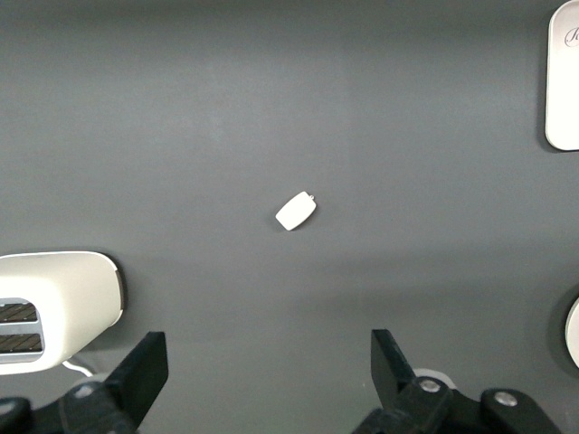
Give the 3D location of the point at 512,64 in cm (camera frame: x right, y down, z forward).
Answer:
(34.4, -24.4, 54.3)

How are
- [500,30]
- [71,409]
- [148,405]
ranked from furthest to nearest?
1. [500,30]
2. [148,405]
3. [71,409]

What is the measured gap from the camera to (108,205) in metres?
0.583

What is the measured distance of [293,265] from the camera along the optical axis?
59.2 cm

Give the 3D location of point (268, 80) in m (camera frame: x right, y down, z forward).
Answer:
(-0.038, -0.223, 0.552)

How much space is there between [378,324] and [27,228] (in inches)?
24.45

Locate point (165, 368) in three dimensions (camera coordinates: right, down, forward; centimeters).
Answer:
(-5.6, 6.5, 15.4)

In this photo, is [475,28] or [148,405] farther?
[475,28]

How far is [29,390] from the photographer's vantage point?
0.630m

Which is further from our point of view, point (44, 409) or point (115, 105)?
point (115, 105)

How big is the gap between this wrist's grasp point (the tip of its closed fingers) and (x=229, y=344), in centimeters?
48.4

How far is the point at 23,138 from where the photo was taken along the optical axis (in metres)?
0.570

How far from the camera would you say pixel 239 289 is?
1.965 feet

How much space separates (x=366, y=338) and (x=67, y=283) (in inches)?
18.50

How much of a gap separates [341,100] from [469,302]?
0.401 m

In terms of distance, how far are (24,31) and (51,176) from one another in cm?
22.7

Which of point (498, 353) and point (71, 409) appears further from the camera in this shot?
point (498, 353)

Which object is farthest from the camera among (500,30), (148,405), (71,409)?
(500,30)

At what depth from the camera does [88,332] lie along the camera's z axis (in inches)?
19.57

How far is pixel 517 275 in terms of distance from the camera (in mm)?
587

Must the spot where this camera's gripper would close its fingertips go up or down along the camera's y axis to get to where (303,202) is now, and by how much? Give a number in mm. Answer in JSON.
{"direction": "up", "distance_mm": 91}

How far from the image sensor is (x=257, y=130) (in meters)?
0.563

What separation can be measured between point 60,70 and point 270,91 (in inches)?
13.34

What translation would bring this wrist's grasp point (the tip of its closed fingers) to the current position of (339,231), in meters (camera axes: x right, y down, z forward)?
(0.089, -0.045, 0.418)

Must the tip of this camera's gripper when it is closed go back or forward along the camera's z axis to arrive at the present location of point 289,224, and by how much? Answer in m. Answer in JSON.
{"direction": "forward", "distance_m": 0.408}

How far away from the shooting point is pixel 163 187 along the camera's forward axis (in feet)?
1.895

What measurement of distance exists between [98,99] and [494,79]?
0.631 meters
